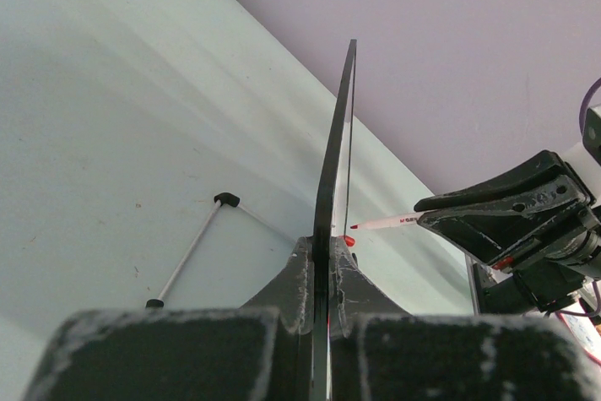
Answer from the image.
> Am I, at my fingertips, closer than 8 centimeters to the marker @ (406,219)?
No
